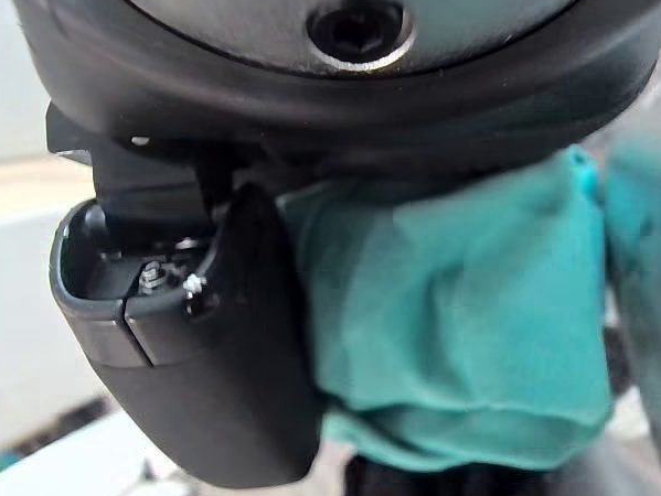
Query: From the camera, how far is the spot at column 70, row 233?
Result: 64 mm
Query: Camera-to-spot at column 610, row 464 range?
Result: 108 mm
Query: Estimate depth: the spot at column 107, row 194.
Result: 61 mm
Query: depth from camera for the spot at column 102, row 226
Result: 64 mm
Query: How far away does the spot at column 618, row 197 sit from the point where this was shot?
Result: 73 mm
Query: Let me check the distance from the spot at column 70, row 233 to the spot at column 618, row 197.
Result: 113 mm
Query: Are the camera and the spot at column 295, row 162 more than 100 mm apart?
Result: No
